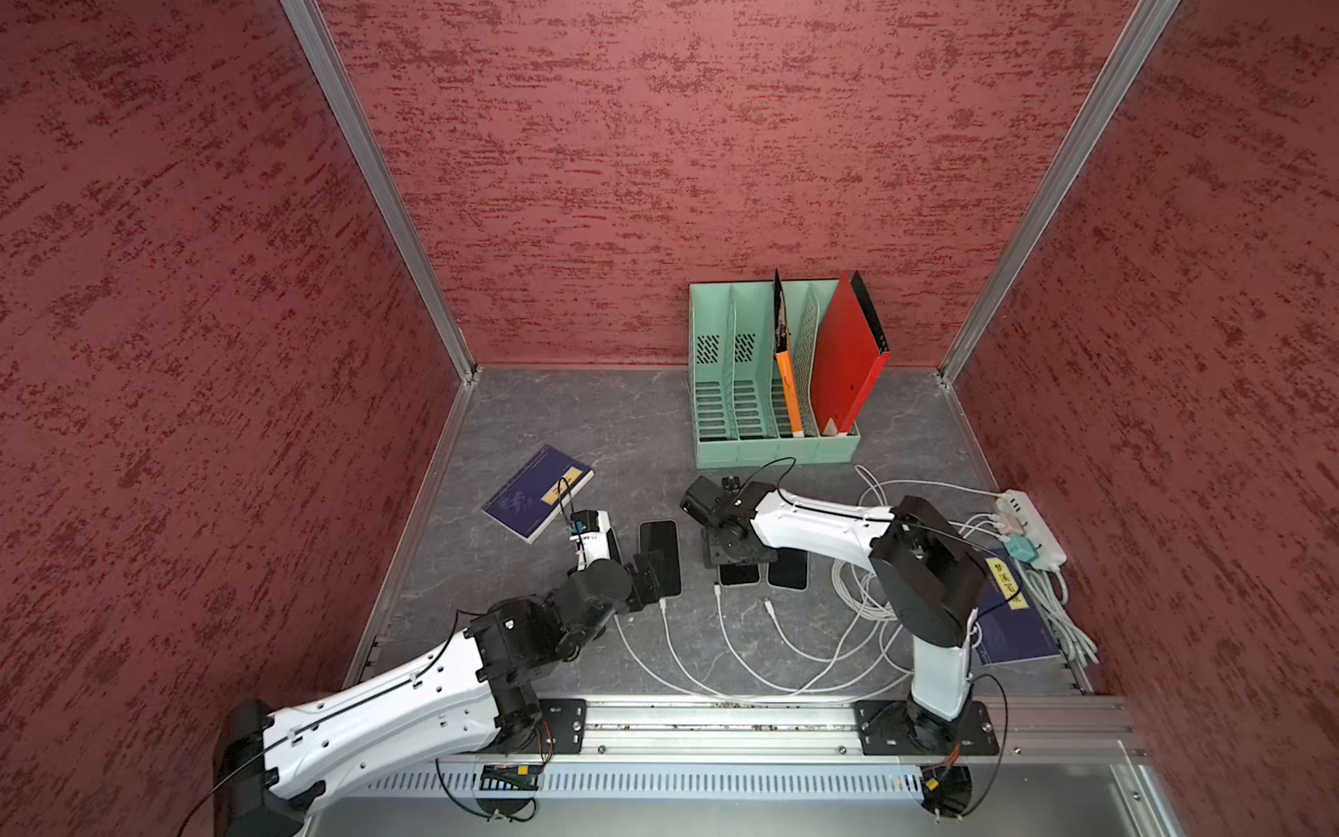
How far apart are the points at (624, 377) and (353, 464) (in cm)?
57.9
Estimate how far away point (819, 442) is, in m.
1.00
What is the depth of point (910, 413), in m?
1.15
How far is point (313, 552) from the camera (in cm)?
75.8
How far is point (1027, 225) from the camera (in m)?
0.95
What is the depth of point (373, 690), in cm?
47.7
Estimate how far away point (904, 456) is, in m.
1.08
